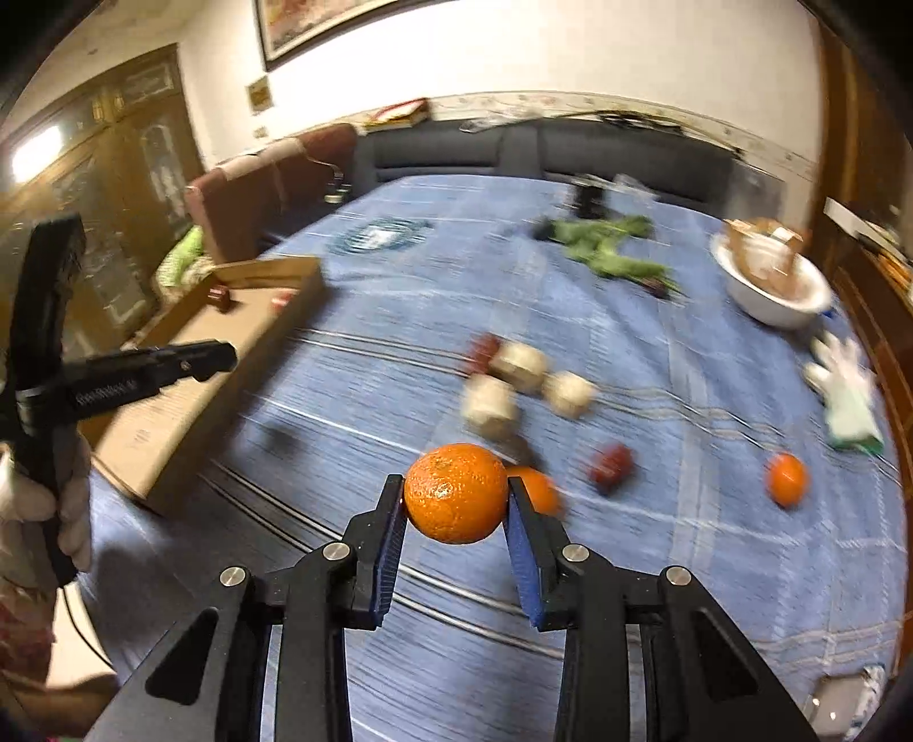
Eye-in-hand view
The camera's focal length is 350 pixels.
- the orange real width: 1.3 inches.
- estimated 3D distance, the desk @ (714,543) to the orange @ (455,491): 6.3 inches.
